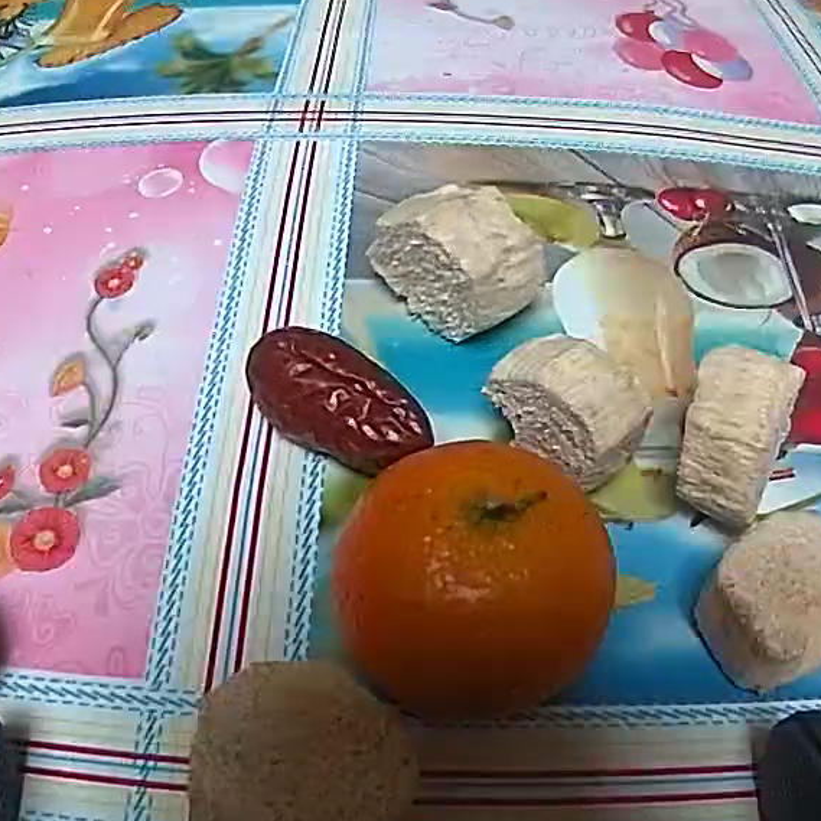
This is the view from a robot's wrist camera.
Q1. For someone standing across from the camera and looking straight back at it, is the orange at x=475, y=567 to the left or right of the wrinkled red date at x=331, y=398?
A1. left

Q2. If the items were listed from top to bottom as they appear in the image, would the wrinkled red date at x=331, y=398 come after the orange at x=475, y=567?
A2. no

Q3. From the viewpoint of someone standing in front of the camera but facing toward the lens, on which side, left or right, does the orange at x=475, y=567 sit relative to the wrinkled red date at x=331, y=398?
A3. left

